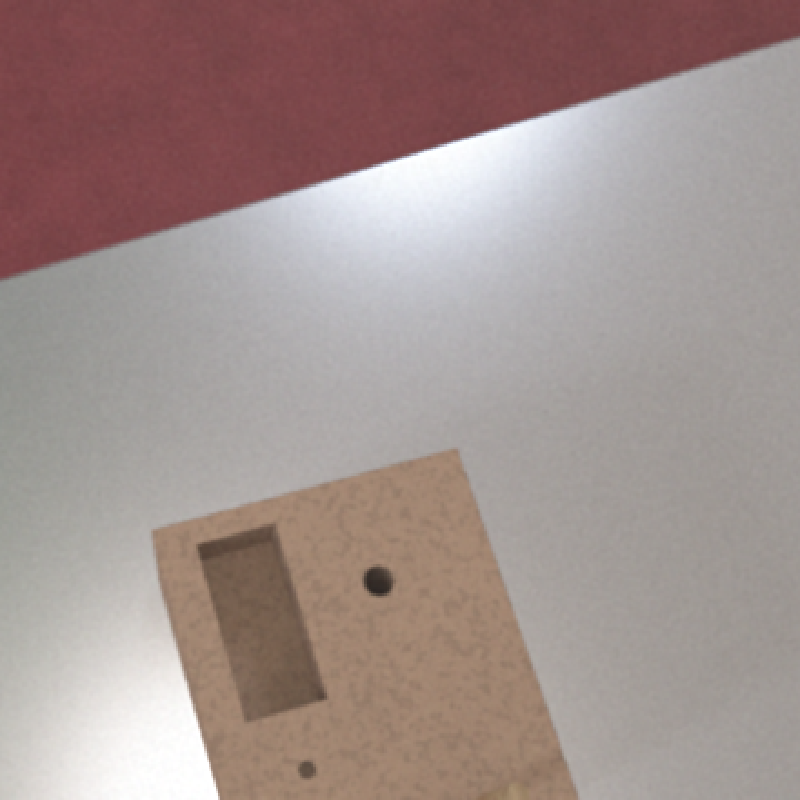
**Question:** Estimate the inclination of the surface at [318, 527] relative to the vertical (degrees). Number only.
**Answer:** 90

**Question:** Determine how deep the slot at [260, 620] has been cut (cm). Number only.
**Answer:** 2

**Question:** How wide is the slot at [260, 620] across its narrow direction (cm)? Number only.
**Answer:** 2

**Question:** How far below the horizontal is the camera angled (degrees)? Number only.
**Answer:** 69

